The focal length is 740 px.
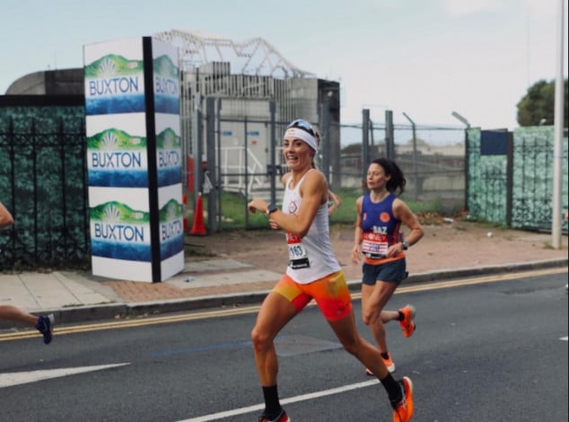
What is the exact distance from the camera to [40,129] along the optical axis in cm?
1286

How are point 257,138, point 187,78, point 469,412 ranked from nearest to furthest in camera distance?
1. point 469,412
2. point 257,138
3. point 187,78

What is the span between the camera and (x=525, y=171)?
2066cm

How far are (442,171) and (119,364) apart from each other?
55.7 feet

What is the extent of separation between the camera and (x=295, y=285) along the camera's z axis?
203 inches

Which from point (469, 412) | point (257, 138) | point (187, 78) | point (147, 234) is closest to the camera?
point (469, 412)

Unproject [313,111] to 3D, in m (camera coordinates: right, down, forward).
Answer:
(1.33, -4.51, 33.50)

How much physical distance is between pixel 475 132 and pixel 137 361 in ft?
56.7

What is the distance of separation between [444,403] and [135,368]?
2.93 m

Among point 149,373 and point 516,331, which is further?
point 516,331

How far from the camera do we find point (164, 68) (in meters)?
11.9

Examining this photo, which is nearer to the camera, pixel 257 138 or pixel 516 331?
pixel 516 331

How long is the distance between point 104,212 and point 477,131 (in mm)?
13922

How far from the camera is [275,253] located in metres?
15.1

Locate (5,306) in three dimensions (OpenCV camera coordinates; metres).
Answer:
(-2.54, 0.87, 6.71)

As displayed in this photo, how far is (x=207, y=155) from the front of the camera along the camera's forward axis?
58.3ft

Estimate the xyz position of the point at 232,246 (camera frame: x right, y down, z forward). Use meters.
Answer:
(-1.11, 0.77, 15.93)

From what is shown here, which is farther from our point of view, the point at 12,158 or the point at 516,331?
the point at 12,158

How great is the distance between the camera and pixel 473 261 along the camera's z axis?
1451 centimetres

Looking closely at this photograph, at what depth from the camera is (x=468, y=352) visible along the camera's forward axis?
25.9 feet

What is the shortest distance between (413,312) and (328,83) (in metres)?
28.8

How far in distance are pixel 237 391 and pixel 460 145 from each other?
59.1 ft

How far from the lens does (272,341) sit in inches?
199
